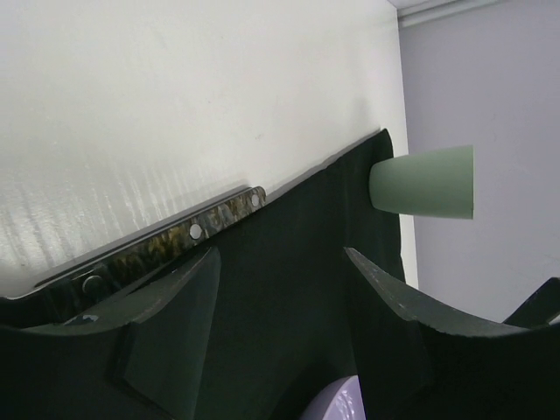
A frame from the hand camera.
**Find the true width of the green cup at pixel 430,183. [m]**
Roughly 0.067 m.

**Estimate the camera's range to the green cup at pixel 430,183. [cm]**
Roughly 35.0 cm.

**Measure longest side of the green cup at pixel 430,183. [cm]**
Roughly 10.2 cm.

